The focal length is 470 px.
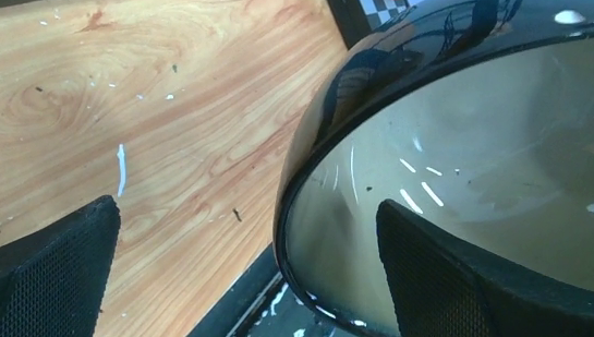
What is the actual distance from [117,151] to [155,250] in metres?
0.067

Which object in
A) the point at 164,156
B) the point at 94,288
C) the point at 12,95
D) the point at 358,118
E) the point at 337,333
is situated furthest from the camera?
the point at 337,333

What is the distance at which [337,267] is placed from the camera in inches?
5.93

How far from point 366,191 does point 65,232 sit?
0.293 ft

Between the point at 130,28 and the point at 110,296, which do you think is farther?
the point at 130,28

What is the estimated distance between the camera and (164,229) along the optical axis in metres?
0.299

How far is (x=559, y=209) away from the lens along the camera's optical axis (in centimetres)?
15.4

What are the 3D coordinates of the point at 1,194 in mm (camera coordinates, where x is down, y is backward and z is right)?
(14, -224, -150)

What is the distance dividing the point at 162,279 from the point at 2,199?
10.7 cm

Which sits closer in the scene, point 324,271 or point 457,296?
point 457,296

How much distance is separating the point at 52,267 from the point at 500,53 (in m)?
0.099

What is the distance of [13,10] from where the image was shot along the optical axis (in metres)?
0.249

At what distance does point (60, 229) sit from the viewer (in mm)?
107

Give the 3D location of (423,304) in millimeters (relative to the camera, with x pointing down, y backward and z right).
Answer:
(32, -115, 29)

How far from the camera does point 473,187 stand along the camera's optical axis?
0.527 ft

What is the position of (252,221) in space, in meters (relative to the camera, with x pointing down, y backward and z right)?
(0.041, -0.367, -0.036)

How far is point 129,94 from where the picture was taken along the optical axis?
301 mm

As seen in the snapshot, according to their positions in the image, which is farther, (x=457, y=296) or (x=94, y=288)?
(x=94, y=288)

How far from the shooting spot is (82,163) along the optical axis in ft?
0.866

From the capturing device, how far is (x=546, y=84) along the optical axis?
136 millimetres

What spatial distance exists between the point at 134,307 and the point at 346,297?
0.167 meters

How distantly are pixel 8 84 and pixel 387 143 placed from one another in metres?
0.209

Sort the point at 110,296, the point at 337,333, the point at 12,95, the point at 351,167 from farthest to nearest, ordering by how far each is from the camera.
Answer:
the point at 337,333
the point at 110,296
the point at 12,95
the point at 351,167
